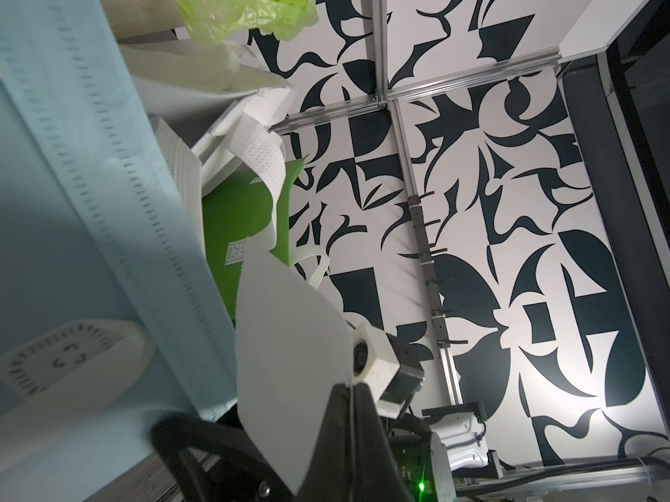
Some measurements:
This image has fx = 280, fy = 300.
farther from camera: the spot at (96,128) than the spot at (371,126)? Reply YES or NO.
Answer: NO.
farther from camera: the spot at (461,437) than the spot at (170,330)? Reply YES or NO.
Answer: YES.
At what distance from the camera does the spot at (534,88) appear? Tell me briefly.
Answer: Estimated at 0.796 m.
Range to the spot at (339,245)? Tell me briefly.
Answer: 0.857 m, roughly.
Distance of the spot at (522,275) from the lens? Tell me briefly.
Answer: I'd estimate 0.750 m.
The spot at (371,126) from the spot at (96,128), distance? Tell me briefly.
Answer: Around 0.878 m.
